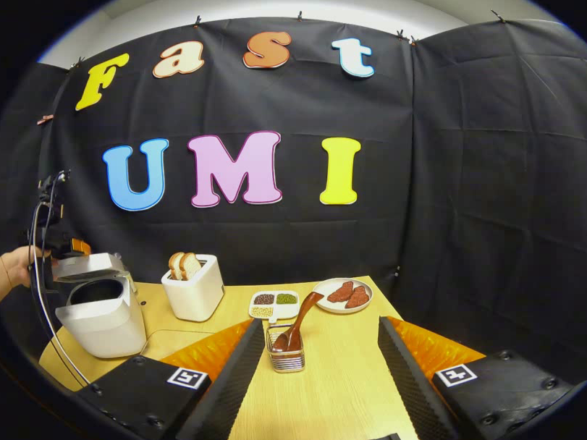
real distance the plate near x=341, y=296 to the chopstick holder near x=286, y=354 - 354 mm
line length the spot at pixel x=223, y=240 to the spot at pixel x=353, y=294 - 554 mm
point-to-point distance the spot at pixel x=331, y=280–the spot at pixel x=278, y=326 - 366 mm
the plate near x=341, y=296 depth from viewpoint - 706 mm
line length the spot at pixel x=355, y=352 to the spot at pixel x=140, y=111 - 1248 mm
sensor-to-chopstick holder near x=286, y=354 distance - 399 mm
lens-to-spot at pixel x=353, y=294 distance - 699 mm
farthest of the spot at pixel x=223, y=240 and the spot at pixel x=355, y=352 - the spot at pixel x=223, y=240
